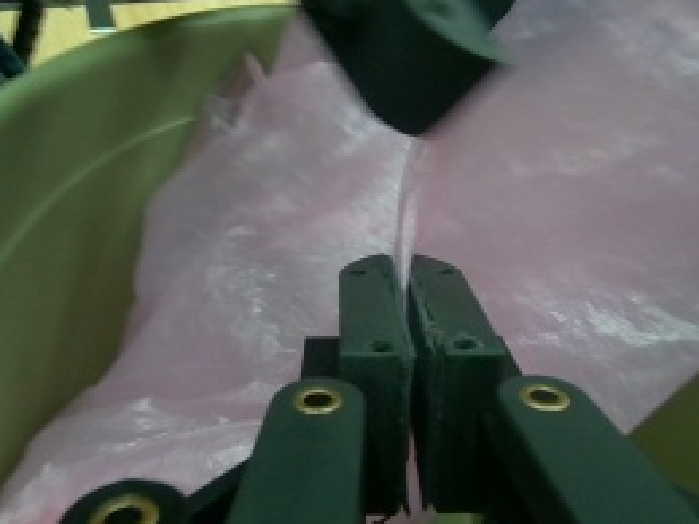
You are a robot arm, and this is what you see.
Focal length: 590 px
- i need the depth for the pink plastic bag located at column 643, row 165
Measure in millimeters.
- 132mm
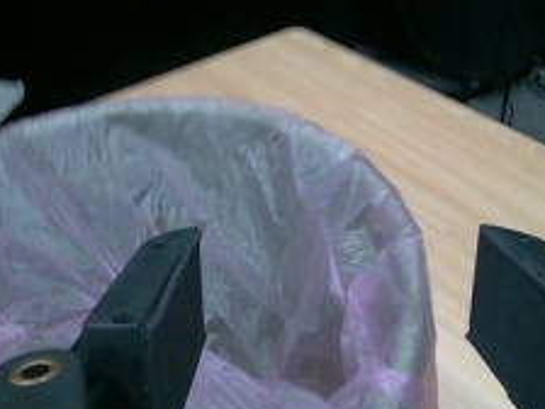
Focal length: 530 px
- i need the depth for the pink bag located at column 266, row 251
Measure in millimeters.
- 238mm
